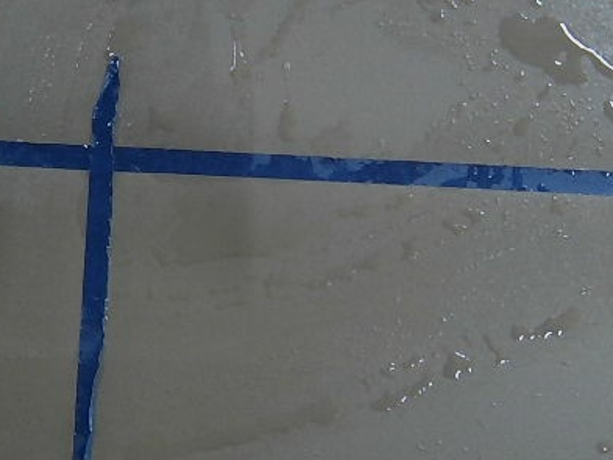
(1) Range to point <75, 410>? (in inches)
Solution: Depth: 11.5 inches.
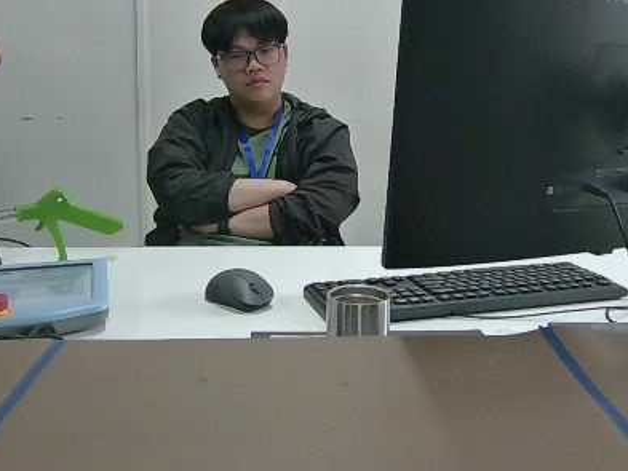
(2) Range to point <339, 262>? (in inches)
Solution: Depth: 47.4 inches.
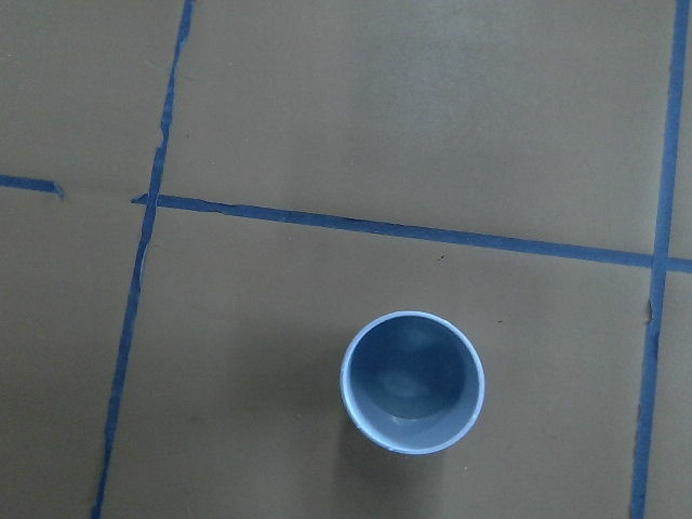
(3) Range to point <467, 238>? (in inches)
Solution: Depth: 15.3 inches.
